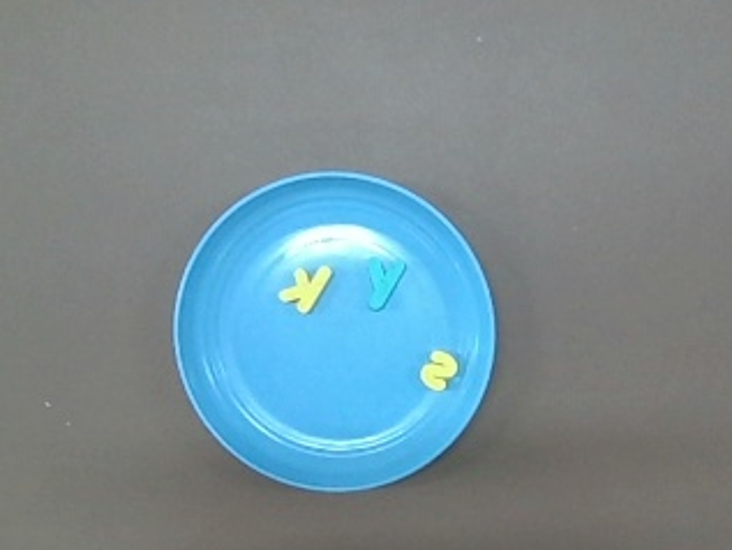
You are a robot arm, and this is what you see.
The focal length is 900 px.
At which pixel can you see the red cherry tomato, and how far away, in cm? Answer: I'd need a view that shows the red cherry tomato, and this one doesn't.
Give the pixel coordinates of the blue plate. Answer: (335, 331)
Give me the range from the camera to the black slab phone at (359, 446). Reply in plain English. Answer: There isn't a black slab phone in this view.
